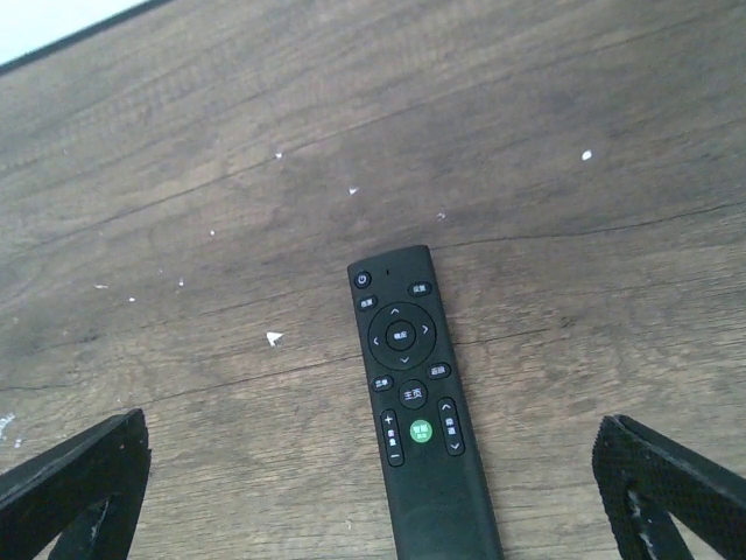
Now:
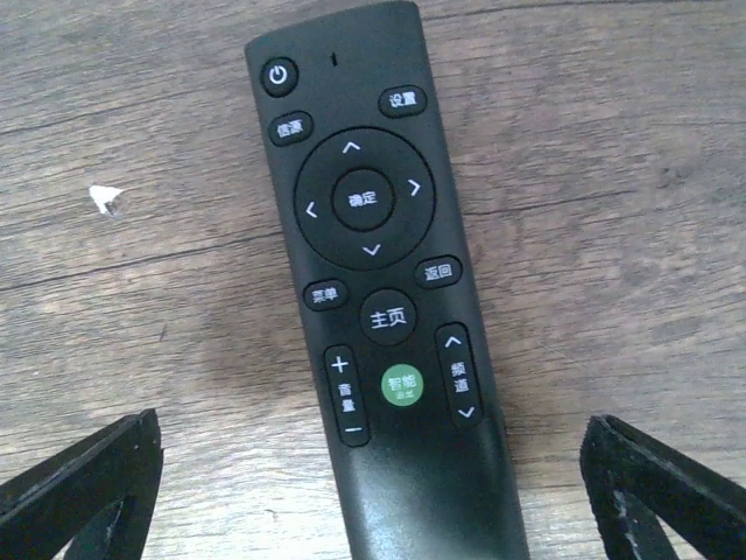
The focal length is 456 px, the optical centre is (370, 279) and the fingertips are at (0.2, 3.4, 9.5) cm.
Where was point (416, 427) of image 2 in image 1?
[428, 455]
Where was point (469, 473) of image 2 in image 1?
[458, 482]
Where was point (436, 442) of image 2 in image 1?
[439, 464]
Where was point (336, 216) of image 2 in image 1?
[387, 344]
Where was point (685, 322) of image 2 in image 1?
[587, 402]
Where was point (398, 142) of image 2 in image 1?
[417, 308]
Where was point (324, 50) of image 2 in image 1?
[383, 268]
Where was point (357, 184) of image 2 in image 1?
[397, 328]
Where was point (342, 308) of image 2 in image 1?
[390, 390]
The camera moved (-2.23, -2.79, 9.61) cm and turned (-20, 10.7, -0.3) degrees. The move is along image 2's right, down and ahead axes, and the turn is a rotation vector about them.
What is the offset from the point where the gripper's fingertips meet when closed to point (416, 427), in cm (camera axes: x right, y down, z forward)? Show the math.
In image 1: (428, 455)
Lens distortion: small
Without the rotation = (428, 455) rotated by (20, -10.7, 0.3) degrees = (340, 287)
Disparity in y = 287 - 427 = -140 px
Pixels from centre = 287 - 279 = 8 px
Depth = (focal length · move down - pixels from centre · move ahead) / disparity = (456 · (-2.79) - 8 · 9.61) / (-140) = (-1272.24 - 76.88) / (-140) = -1349.12 / (-140) = 9.6 cm
Right of the camera = (x - centre x) · depth / focal length = (416 - 370) · 9.6 / 456 = 1.0 cm
Down from the camera = (y - centre y) · depth / focal length = (427 - 279) · 9.6 / 456 = 3.1 cm
From the fingertips = (right, down, depth) - fingertips = (1.0, 3.1, 9.6) - (0.2, 3.4, 9.5) = (0.8, -0.3, 0.1) cm
Would the fingertips close on that exact spot? yes
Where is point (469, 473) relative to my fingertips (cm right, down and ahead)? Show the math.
In image 1: (458, 482)
Lens distortion: small
Without the rotation = (458, 482) rotated by (20, -10.7, 0.3) degrees = (367, 309)
Disparity in y = 309 - 473 = -164 px
Pixels from centre = 309 - 279 = 30 px
Depth = (focal length · move down - pixels from centre · move ahead) / disparity = (456 · (-2.79) - 30 · 9.61) / (-164) = (-1272.24 - 288.3) / (-164) = -1560.54 / (-164) = 9.5 cm
Right of the camera = (x - centre x) · depth / focal length = (469 - 370) · 9.5 / 456 = 2.1 cm
Down from the camera = (y - centre y) · depth / focal length = (473 - 279) · 9.5 / 456 = 4.0 cm
From the fingertips = (right, down, depth) - fingertips = (2.1, 4.0, 9.5) - (0.2, 3.4, 9.5) = (1.9, 0.6, 0.0) cm
Would the fingertips close on that exact spot? yes
